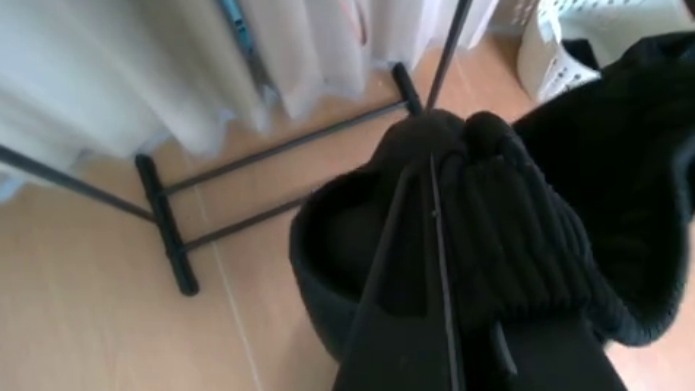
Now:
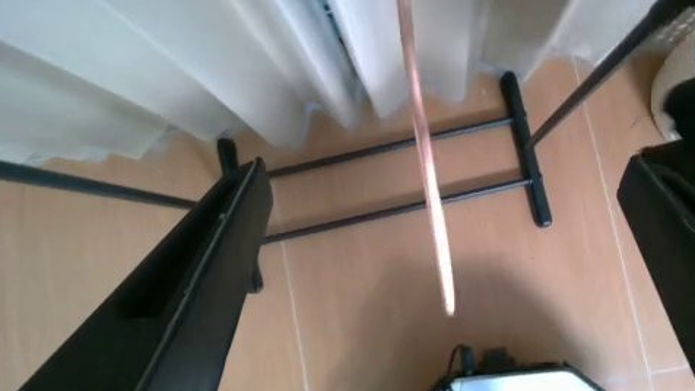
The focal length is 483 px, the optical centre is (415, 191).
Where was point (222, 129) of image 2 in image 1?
[140, 143]
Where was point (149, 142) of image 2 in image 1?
[63, 168]
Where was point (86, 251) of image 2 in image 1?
[3, 289]
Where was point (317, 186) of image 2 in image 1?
[239, 185]
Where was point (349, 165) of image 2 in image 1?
[267, 163]
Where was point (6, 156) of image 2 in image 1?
out of view
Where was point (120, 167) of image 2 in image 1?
[33, 199]
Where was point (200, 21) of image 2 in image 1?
[118, 11]
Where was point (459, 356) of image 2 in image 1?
hidden
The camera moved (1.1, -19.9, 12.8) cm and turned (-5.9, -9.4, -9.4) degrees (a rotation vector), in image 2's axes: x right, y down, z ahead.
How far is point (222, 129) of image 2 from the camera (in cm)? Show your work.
Match in image 1: (140, 143)
Lens distortion: small
With the camera's turn undone = (140, 143) rotated by (5.9, 9.4, 9.4) degrees = (247, 62)
Shift in y = 62 - 129 = -67 px
Pixels from centre = 62 - 191 = -129 px
Depth = (focal length * move down - pixels from centre * move ahead) / shift = (483 * (-19.9) - (-129) * 12.8) / (-67) = (-9611.7 - (-1651.2)) / (-67) = -7960.5 / (-67) = 118.8 cm
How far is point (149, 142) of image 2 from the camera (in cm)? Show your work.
Match in image 1: (63, 168)
Lens distortion: small
With the camera's turn undone = (63, 168) rotated by (5.9, 9.4, 9.4) degrees = (179, 76)
Shift in y = 76 - 142 = -66 px
Pixels from centre = 76 - 191 = -115 px
Depth = (focal length * move down - pixels from centre * move ahead) / shift = (483 * (-19.9) - (-115) * 12.8) / (-66) = (-9611.7 - (-1472)) / (-66) = -8139.7 / (-66) = 123.3 cm
